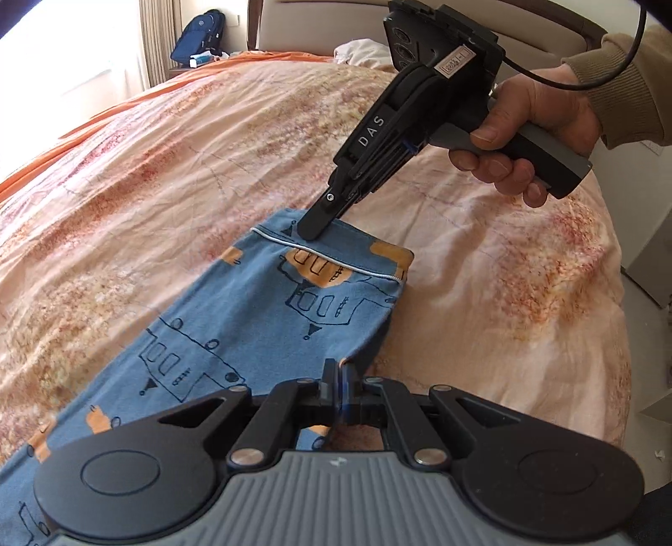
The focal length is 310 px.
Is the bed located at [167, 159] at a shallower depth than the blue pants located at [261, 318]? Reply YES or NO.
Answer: NO.
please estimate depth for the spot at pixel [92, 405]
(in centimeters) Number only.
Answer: 15.1
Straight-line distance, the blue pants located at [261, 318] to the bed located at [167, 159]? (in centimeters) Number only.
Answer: 28.7
